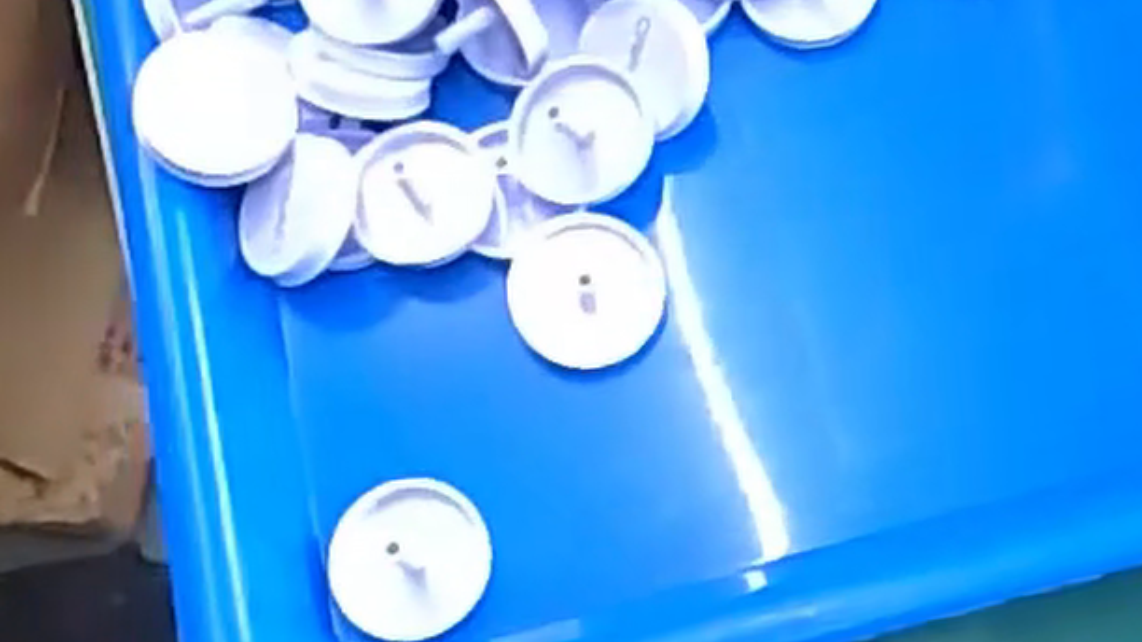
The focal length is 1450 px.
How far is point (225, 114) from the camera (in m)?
0.290
